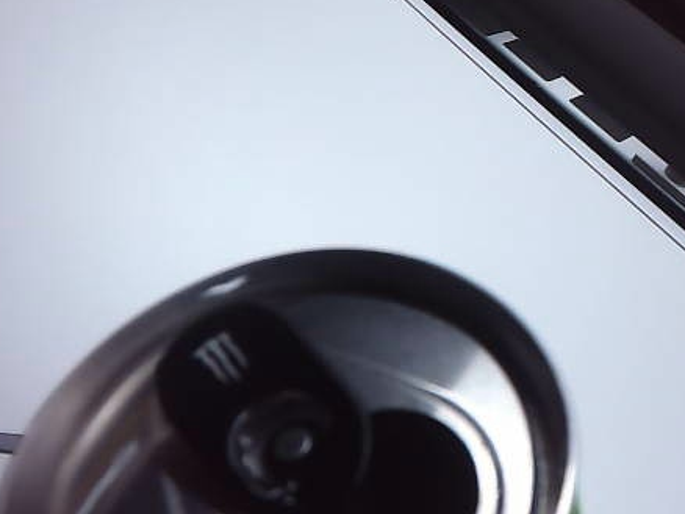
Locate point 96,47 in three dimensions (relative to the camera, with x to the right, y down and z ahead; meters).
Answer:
(-0.142, -0.122, 0.423)

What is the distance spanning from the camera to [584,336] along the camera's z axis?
368 millimetres

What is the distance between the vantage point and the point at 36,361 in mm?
297

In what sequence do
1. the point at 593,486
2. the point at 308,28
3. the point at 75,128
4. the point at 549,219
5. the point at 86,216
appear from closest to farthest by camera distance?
the point at 593,486 < the point at 86,216 < the point at 75,128 < the point at 549,219 < the point at 308,28

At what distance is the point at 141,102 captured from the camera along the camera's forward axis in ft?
1.322

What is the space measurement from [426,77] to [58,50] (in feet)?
0.746

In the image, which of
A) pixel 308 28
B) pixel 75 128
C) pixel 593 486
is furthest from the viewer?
pixel 308 28

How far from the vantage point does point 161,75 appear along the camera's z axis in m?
0.420

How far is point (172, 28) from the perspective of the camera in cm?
45.0

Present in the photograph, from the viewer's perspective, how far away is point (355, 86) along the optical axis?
1.500 feet

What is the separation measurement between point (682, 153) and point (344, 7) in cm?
26.8

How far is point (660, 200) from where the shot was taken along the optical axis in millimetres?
455

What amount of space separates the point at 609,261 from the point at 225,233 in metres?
0.220

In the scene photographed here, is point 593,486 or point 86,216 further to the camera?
point 86,216

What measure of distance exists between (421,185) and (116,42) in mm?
199

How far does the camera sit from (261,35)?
468 mm

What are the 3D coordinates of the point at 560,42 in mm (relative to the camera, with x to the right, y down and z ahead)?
(175, -173, 552)

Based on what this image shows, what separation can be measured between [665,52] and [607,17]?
5.3cm

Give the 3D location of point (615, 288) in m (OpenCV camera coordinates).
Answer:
(0.155, 0.018, 0.395)

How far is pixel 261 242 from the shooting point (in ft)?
1.178

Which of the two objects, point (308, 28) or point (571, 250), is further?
point (308, 28)

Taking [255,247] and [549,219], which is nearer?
[255,247]

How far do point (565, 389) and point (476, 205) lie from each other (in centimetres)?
12.2
